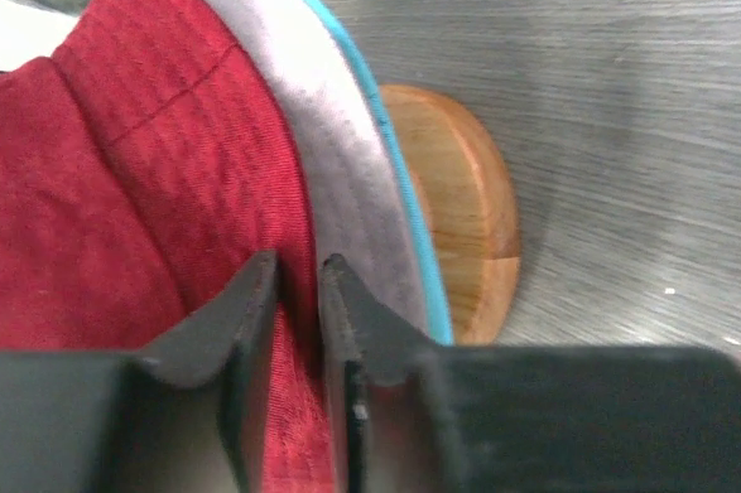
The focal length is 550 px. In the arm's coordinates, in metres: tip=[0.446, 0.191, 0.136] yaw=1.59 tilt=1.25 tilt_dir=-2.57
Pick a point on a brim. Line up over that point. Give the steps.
Brim: pixel (221, 153)
Going straight down, the gripper lands at: (563, 252)
Offset right in the picture: about -0.001 m
Offset up in the picture: about 0.029 m
Picture right, in the arm's axes = (cos(yaw), sin(yaw)) = (cos(1.59), sin(1.59)) = (-0.019, 1.000)
Picture up, in the arm's axes = (-sin(yaw), cos(yaw)) = (-1.000, -0.019)
Move = offset right * picture right + offset up * picture up = -0.001 * (-0.019, 1.000) + 0.029 * (-1.000, -0.019) = (-0.029, -0.002) m
Goal = tip + move = (0.446, 0.191) + (-0.029, -0.002) = (0.417, 0.189) m
Distance to move = sqrt((-0.029)^2 + (-0.002)^2) = 0.029 m
Already lined up (within 0.02 m)? 0.029 >= 0.02, so no
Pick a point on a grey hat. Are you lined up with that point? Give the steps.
Grey hat: pixel (323, 153)
Going straight down, the gripper lands at: (563, 252)
Offset right in the picture: about 0.011 m, ignoring height (the point only appears left of the landing spot because of the viewpoint)
Offset up in the picture: about 0.030 m
Picture right, in the arm's axes = (cos(yaw), sin(yaw)) = (cos(1.59), sin(1.59)) = (-0.019, 1.000)
Picture up, in the arm's axes = (-sin(yaw), cos(yaw)) = (-1.000, -0.019)
Move = offset right * picture right + offset up * picture up = 0.011 * (-0.019, 1.000) + 0.030 * (-1.000, -0.019) = (-0.030, 0.010) m
Goal = tip + move = (0.446, 0.191) + (-0.030, 0.010) = (0.416, 0.201) m
Distance to move = sqrt((-0.030)^2 + 0.010^2) = 0.032 m
Lined up (within 0.02 m)? 0.032 >= 0.02, so no
